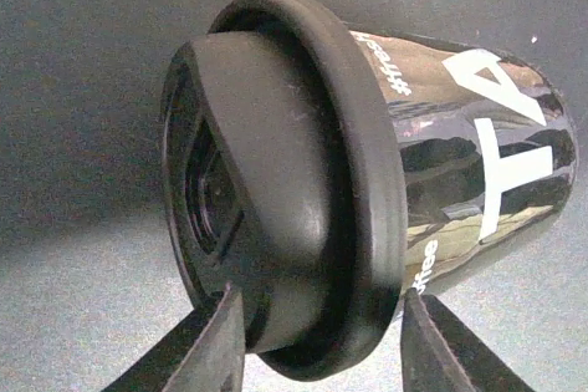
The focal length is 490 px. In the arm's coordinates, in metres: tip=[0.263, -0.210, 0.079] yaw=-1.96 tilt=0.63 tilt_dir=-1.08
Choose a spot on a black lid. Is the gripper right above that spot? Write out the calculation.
Black lid: pixel (282, 184)
Going straight down, the gripper lands at: (324, 318)
Gap right in the picture ≈ -0.012 m
Gap up in the picture ≈ 0.026 m
Picture right, in the arm's axes = (cos(yaw), sin(yaw)) = (cos(-1.96), sin(-1.96)) = (-0.379, -0.925)
Picture up, in the arm's axes = (-sin(yaw), cos(yaw)) = (0.925, -0.379)
Move = gap right × picture right + gap up × picture up = -0.012 × (-0.379, -0.925) + 0.026 × (0.925, -0.379) = (0.029, 0.001) m
Target = tip + move = (0.263, -0.210) + (0.029, 0.001) = (0.292, -0.209) m
Length of the move = √(0.029² + 0.001²) = 0.029 m
Lined up (within 0.02 m)? 0.029 ≥ 0.02, so no
